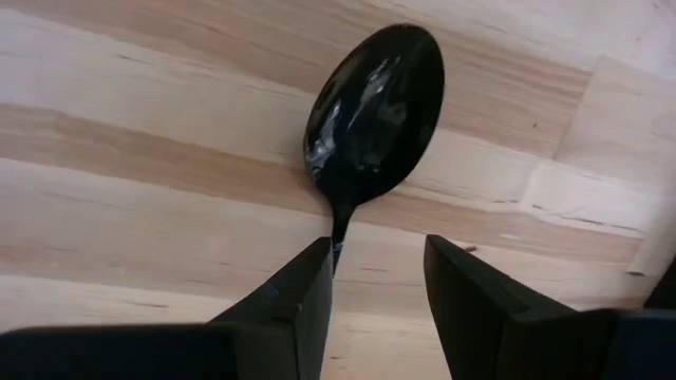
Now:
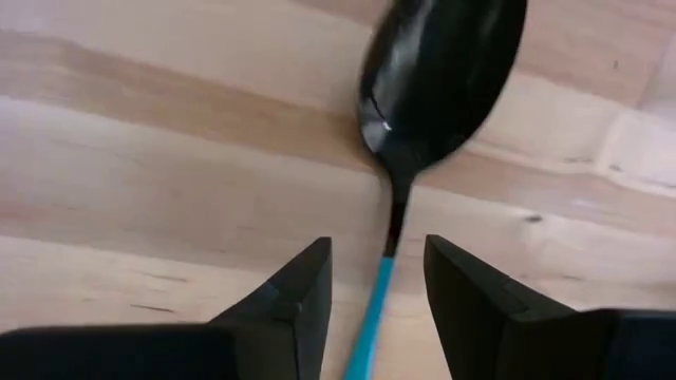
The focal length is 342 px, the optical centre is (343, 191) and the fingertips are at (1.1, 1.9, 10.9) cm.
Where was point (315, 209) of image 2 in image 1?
[270, 244]
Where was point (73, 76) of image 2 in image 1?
[65, 140]
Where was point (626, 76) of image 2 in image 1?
[543, 135]
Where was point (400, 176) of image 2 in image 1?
[341, 209]
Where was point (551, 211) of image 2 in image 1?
[483, 242]
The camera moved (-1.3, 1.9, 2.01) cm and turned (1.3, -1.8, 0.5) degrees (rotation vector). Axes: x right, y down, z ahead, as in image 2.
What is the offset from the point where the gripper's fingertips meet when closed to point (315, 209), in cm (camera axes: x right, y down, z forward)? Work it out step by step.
Match in image 1: (270, 244)
Lens distortion: small
Without the rotation = (270, 244) rotated by (-1.3, 1.8, -0.5) degrees = (281, 252)
Disparity in y = 252 − 209 = 43 px
Pixels from centre = 252 − 191 = 61 px
Depth = (focal length × move down − pixels from centre × move ahead) ÷ disparity = (342 × 1.9 − 61 × 2.01) ÷ 43 = (649.8 − 122.61) ÷ 43 = 527.19 ÷ 43 = 12.3 cm
Right of the camera = (x − centre x) × depth ÷ focal length = (315 − 343) × 12.3 ÷ 342 = -1.0 cm
Down from the camera = (y − centre y) × depth ÷ focal length = (209 − 191) × 12.3 ÷ 342 = 0.6 cm
From the fingertips = (right, down, depth) − fingertips = (-1.0, 0.6, 12.3) − (1.1, 1.9, 10.9) = (-2.1, -1.3, 1.4) cm
Is that point where the fingertips would close? no
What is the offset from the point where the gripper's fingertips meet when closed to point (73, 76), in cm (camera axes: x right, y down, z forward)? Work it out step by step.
Match in image 1: (65, 140)
Lens distortion: small
Without the rotation = (65, 140) rotated by (-1.3, 1.8, -0.5) degrees = (83, 151)
Disparity in y = 151 − 76 = 75 px
Pixels from centre = 151 − 191 = -40 px
Depth = (focal length × move down − pixels from centre × move ahead) ÷ disparity = (342 × 1.9 − (-40) × 2.01) ÷ 75 = (649.8 − (-80.4)) ÷ 75 = 730.2 ÷ 75 = 9.7 cm
Right of the camera = (x − centre x) × depth ÷ focal length = (73 − 343) × 9.7 ÷ 342 = -7.7 cm
Down from the camera = (y − centre y) × depth ÷ focal length = (76 − 191) × 9.7 ÷ 342 = -3.3 cm
From the fingertips = (right, down, depth) − fingertips = (-7.7, -3.3, 9.7) − (1.1, 1.9, 10.9) = (-8.8, -5.2, -1.2) cm
Is that point where the fingertips would close? no
